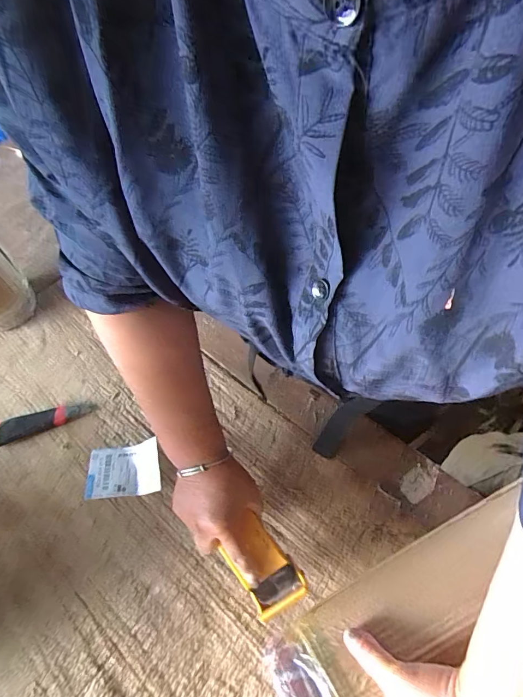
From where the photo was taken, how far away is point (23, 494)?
559mm

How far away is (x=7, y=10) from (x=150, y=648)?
1.921ft

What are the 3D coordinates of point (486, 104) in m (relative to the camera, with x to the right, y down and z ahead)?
(0.073, -0.079, 0.137)

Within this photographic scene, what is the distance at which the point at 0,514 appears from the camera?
1.775ft

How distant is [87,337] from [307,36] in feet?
2.202

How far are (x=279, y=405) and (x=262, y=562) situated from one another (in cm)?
26.0

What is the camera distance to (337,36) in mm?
141

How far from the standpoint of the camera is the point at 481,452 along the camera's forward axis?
1009mm

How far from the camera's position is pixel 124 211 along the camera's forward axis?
0.779 ft

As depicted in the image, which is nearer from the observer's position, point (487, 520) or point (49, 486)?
point (487, 520)

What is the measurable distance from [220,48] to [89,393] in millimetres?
599

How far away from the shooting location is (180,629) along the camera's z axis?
1.550 ft

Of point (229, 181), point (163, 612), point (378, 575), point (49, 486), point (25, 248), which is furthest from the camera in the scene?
point (25, 248)

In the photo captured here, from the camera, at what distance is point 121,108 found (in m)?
0.184

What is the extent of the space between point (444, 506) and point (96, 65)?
614mm

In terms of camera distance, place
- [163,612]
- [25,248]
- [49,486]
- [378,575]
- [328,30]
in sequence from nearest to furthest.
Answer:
[328,30] → [378,575] → [163,612] → [49,486] → [25,248]

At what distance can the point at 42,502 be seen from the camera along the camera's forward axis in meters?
0.553

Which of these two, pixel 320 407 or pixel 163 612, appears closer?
pixel 163 612

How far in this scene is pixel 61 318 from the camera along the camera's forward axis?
29.24 inches

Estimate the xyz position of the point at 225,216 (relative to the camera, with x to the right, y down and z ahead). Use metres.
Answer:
(-0.019, -0.068, 0.208)

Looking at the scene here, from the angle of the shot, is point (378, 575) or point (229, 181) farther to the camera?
point (378, 575)

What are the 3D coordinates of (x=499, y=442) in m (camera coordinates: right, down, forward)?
(0.602, 0.242, 1.014)

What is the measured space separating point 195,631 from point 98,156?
0.523m
